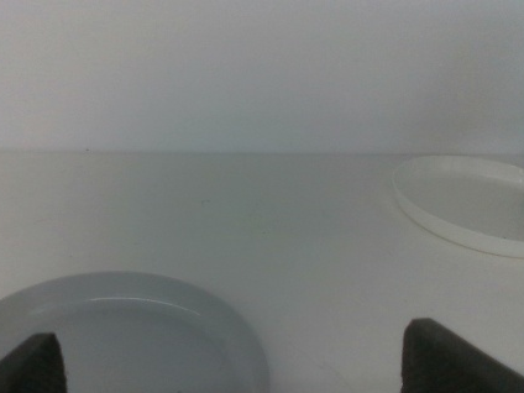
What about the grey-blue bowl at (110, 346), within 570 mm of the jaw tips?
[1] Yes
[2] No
[1]
